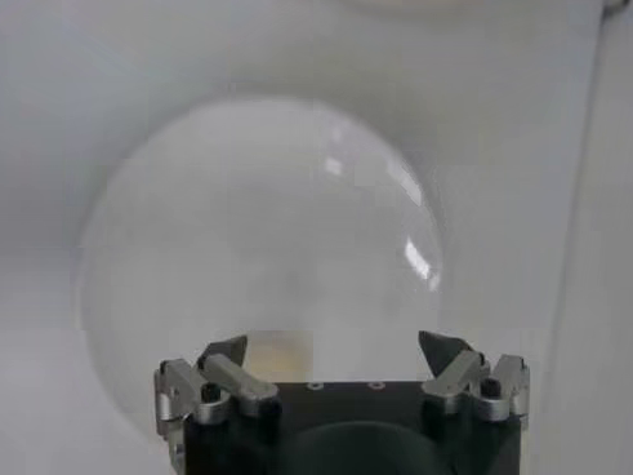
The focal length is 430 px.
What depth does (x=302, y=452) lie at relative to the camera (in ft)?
0.416

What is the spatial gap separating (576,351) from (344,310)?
28.0 cm

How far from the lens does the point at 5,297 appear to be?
0.311m

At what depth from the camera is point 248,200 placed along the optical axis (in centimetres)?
36.2

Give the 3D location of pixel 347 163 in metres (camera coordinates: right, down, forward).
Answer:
(0.027, -0.066, 0.380)

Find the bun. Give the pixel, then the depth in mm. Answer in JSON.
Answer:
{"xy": [277, 356], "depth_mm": 376}

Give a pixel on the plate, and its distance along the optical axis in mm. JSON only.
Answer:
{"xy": [261, 220], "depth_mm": 367}

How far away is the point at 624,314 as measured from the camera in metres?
0.429

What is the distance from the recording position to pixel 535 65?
18.24 inches

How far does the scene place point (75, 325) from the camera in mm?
326

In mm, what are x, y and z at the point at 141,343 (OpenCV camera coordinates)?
(-140, 85, 335)

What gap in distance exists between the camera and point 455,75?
43.2cm

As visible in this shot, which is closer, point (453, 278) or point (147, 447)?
point (147, 447)

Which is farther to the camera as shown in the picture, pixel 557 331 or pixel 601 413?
pixel 557 331

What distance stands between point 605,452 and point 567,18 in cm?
46.6

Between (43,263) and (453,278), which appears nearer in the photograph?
(43,263)

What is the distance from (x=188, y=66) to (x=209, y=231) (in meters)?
0.136

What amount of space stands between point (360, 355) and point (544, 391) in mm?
254

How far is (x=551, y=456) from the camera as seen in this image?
475 mm
